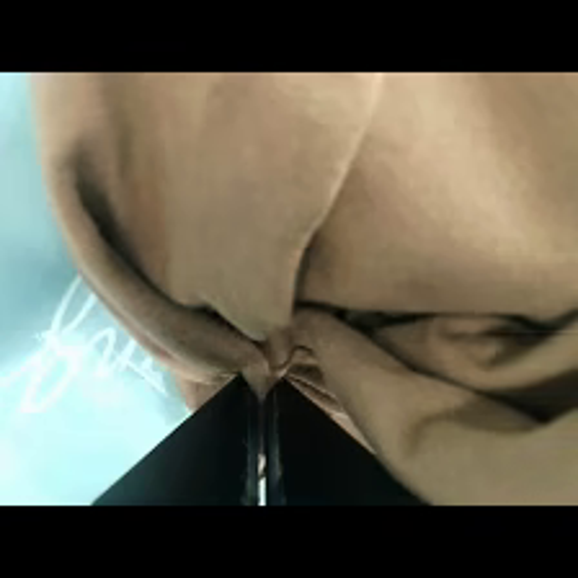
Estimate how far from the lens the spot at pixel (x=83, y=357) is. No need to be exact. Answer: The spot at pixel (x=83, y=357) sits about 16 centimeters away.
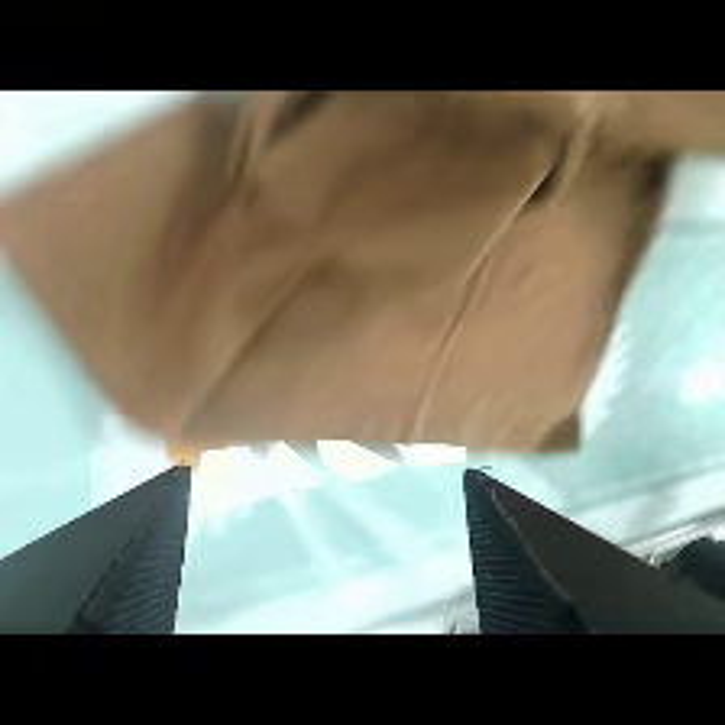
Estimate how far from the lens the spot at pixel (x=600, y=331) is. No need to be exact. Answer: The spot at pixel (x=600, y=331) sits about 59 centimeters away.
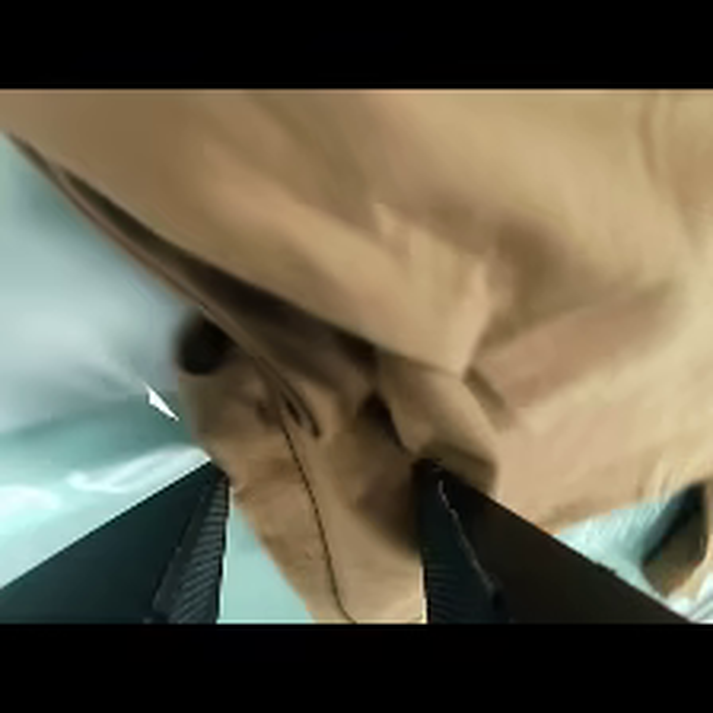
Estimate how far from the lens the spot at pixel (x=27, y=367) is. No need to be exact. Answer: The spot at pixel (x=27, y=367) sits about 14 centimeters away.
